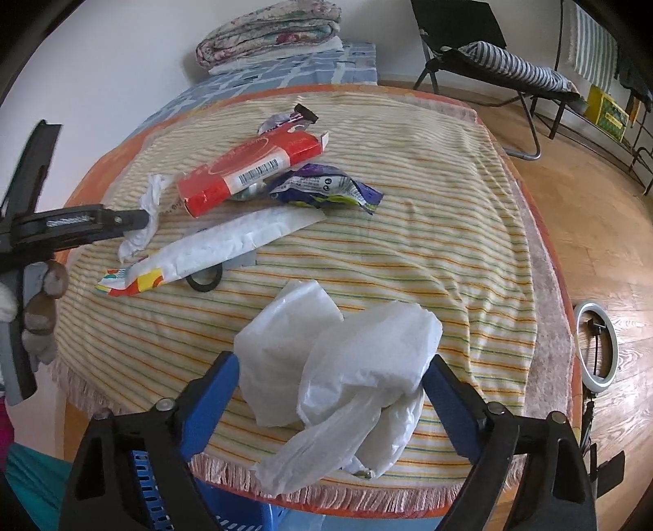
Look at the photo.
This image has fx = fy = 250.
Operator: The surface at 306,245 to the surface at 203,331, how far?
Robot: Looks like 4.0 inches.
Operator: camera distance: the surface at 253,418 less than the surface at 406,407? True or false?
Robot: False
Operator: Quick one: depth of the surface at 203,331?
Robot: 6.5 inches.
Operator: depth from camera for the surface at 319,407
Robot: Roughly 3.6 inches.
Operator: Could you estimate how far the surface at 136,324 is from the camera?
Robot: Around 6.8 inches.
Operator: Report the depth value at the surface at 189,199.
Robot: Approximately 6.9 inches.
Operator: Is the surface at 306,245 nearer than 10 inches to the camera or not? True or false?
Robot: True
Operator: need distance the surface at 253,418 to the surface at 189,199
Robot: It's about 6.8 inches.
